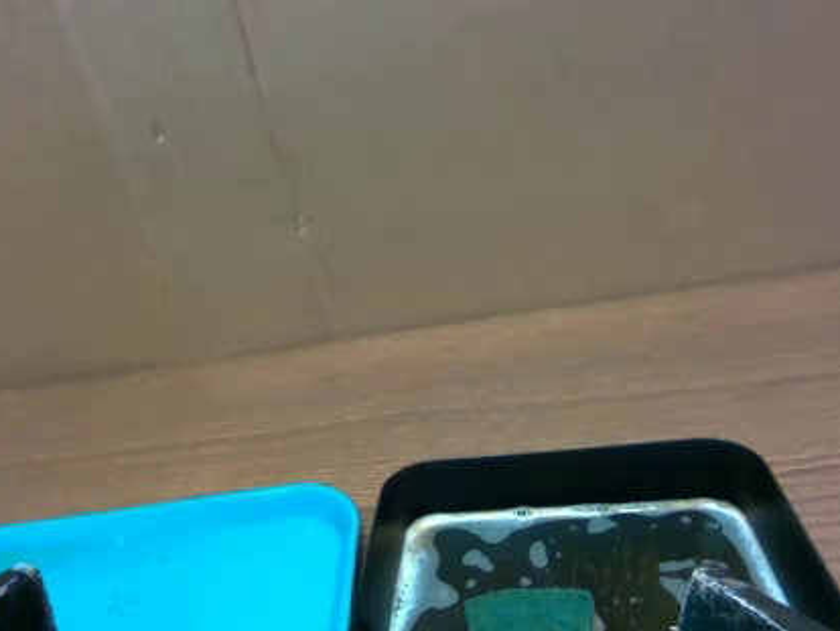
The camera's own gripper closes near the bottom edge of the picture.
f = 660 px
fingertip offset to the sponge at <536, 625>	right by 7 cm; down by 14 cm; forward by 13 cm
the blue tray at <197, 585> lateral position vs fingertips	left by 10 cm
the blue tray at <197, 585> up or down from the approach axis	down
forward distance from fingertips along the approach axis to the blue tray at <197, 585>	22 cm
